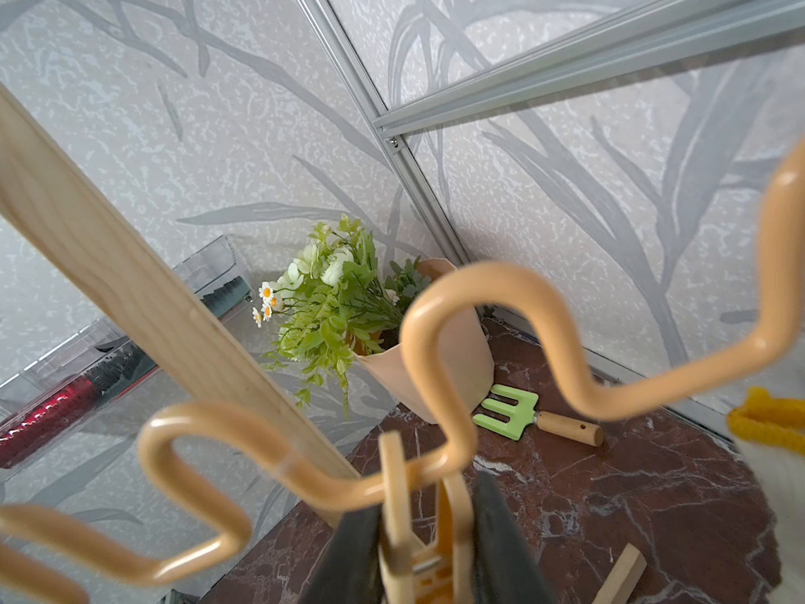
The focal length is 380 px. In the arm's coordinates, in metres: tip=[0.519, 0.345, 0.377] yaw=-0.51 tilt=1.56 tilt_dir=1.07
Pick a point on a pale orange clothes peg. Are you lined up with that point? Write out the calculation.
Pale orange clothes peg: at (396, 490)
Where the gripper would land if it went straight down: (426, 485)
Error right in the picture: about 0.003 m
Error up in the picture: about -0.012 m
Picture right, in the arm's axes = (cos(yaw), sin(yaw)) = (cos(-0.51), sin(-0.51)) = (0.873, -0.488)
Picture up, in the arm's axes = (-sin(yaw), cos(yaw)) = (0.488, 0.873)
Move = error right * picture right + error up * picture up = 0.003 * (0.873, -0.488) + (-0.012) * (0.488, 0.873) = (-0.003, -0.012) m
New position = tip + move = (0.519, 0.345) + (-0.003, -0.012) = (0.516, 0.333) m
Length of the move = sqrt((-0.003)^2 + (-0.012)^2) = 0.012 m
Lined up (within 0.02 m)? 0.012 < 0.02, so yes
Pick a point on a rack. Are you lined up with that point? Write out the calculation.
Rack: at (43, 187)
Where the gripper would land if it went straight down: (426, 485)
Error right in the picture: about -0.079 m
Error up in the picture: about 0.055 m
Picture right, in the arm's axes = (cos(yaw), sin(yaw)) = (cos(-0.51), sin(-0.51)) = (0.873, -0.488)
Picture up, in the arm's axes = (-sin(yaw), cos(yaw)) = (0.488, 0.873)
Move = error right * picture right + error up * picture up = -0.079 * (0.873, -0.488) + 0.055 * (0.488, 0.873) = (-0.042, 0.087) m
New position = tip + move = (0.519, 0.345) + (-0.042, 0.087) = (0.477, 0.432) m
Length of the move = sqrt((-0.042)^2 + 0.087^2) = 0.097 m
Lined up (within 0.02 m)? 0.097 >= 0.02, so no
